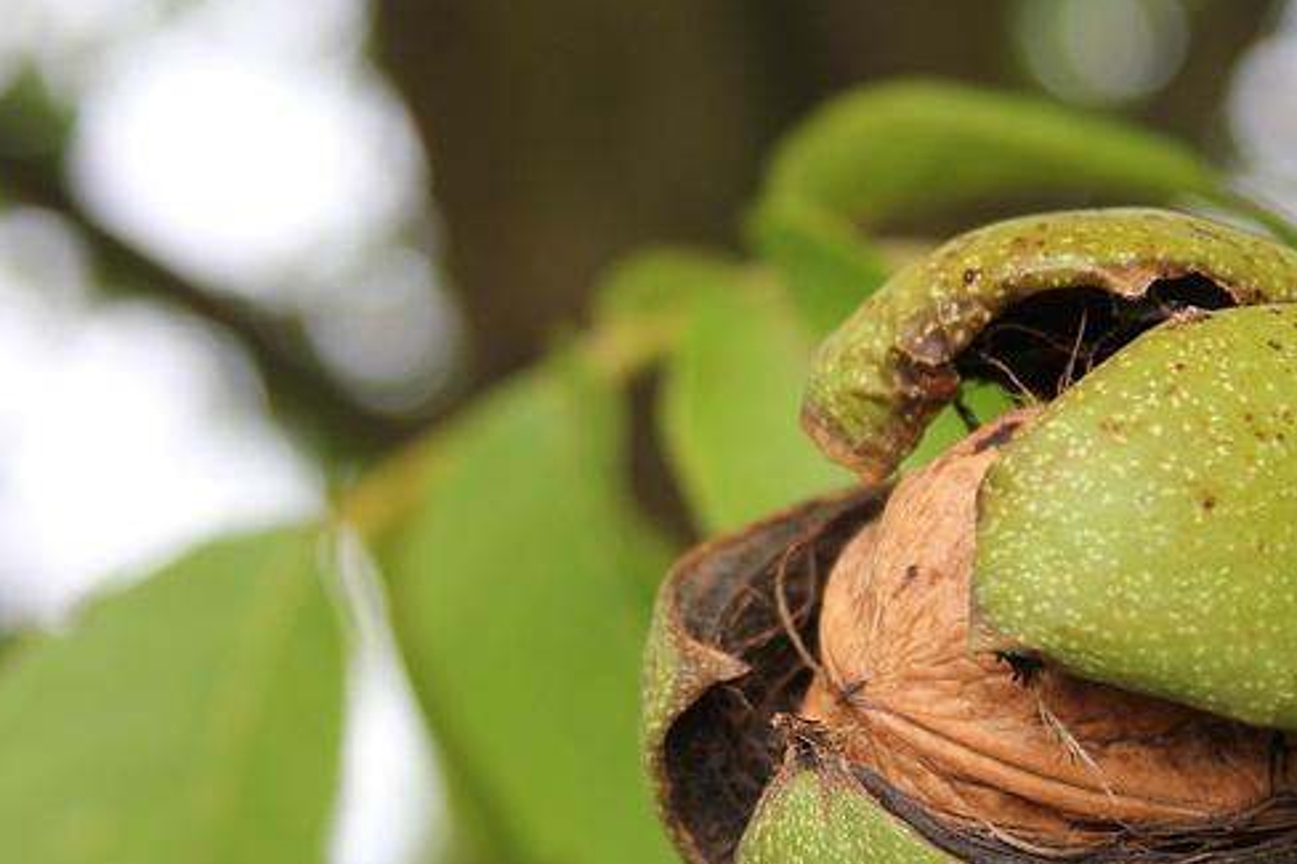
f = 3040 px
As seen in the photo, which lies farther from the camera: the stem near x=426, y=450 or the green walnut husk near x=1114, y=602? Answer: stem
Guess how far the green leaf near x=572, y=753 is from the lens. (Unit: mm) Answer: 227
distance the green walnut husk near x=1114, y=602 and the green leaf near x=572, y=753
(Unit: mm) Answer: 83
